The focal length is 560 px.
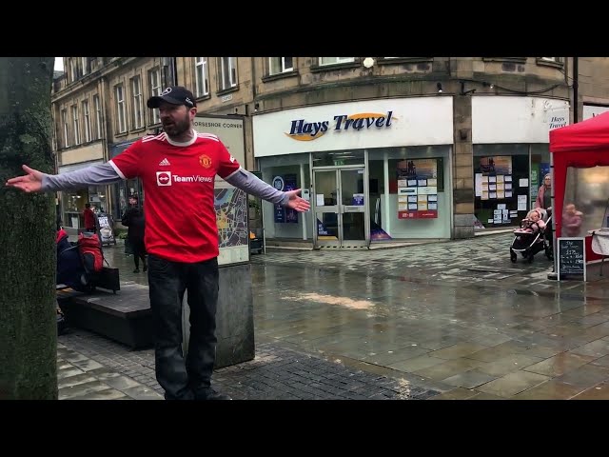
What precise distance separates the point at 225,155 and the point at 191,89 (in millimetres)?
18801

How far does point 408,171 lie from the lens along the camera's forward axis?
631 inches

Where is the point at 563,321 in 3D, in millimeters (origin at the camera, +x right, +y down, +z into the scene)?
(3069, 1098, 6645)

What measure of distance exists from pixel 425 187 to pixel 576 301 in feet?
28.2

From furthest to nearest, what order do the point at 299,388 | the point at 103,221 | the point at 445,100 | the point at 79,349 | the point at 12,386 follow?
1. the point at 103,221
2. the point at 445,100
3. the point at 79,349
4. the point at 299,388
5. the point at 12,386

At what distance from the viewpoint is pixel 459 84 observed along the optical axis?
15.8 meters

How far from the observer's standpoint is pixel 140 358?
552cm

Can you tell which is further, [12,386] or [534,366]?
[534,366]

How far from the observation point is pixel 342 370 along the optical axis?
5012mm

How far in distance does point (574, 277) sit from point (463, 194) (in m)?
6.71

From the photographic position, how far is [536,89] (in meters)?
16.5

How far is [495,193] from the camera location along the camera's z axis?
1642 cm

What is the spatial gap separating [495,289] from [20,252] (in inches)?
287

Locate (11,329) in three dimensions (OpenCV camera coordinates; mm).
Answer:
(-1659, 575, 3184)

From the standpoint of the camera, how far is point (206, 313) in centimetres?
382

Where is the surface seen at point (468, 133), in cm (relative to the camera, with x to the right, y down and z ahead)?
(461, -266, 1577)

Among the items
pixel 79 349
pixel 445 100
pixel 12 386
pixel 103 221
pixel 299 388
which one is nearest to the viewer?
pixel 12 386

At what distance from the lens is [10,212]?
3.13 meters

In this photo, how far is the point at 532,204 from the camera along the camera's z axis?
1688 centimetres

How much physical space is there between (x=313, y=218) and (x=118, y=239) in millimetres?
10870

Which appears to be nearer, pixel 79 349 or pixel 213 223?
pixel 213 223

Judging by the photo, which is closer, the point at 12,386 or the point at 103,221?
the point at 12,386

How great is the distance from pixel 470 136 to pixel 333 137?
3.85 m
